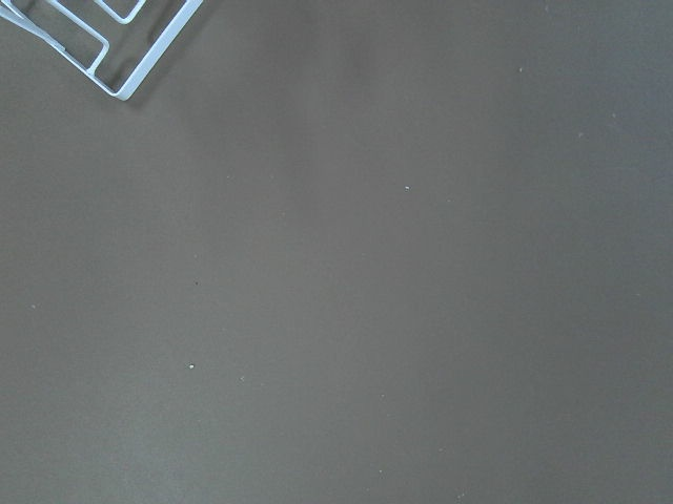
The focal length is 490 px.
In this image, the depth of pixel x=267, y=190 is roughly 34.3 cm.
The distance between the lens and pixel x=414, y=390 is 35.1 cm.
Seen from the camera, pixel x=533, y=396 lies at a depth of 34.7 cm.
